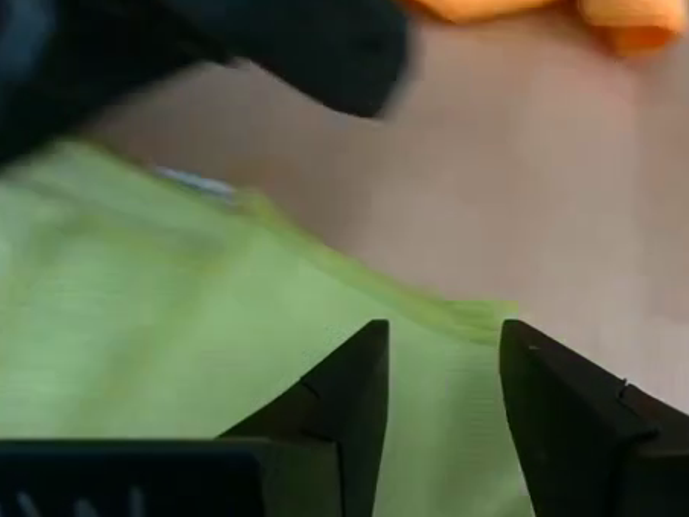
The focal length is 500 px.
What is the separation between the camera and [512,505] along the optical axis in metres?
0.12

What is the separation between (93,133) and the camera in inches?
6.85

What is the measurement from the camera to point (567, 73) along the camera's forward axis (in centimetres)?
21.2

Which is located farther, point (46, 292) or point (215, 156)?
point (215, 156)

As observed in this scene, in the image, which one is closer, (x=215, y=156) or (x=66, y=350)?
(x=66, y=350)

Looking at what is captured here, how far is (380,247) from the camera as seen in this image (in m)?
0.16

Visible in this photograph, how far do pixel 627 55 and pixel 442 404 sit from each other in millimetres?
200

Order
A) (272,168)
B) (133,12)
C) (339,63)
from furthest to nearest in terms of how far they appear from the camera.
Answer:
1. (272,168)
2. (133,12)
3. (339,63)

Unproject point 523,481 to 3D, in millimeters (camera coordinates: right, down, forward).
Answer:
(46, 57, 122)

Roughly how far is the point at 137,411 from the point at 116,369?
1.3 centimetres

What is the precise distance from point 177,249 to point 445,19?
0.522 feet

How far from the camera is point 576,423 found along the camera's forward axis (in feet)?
0.22

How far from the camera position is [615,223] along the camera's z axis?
169mm

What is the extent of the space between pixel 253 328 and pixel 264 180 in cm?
5.3

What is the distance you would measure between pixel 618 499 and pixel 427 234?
111 mm

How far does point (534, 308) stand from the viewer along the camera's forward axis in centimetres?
14.8

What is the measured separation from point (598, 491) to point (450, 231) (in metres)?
0.11

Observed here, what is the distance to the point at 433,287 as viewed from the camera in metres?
0.15

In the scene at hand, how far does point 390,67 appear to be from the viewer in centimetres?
11.3

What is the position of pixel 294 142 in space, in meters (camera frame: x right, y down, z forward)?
(-0.017, -0.041, 0.178)

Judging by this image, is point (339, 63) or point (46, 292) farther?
point (46, 292)

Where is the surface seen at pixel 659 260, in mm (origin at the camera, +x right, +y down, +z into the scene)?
(111, 1, 161)

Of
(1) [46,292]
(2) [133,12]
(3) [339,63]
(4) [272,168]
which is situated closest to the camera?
(3) [339,63]
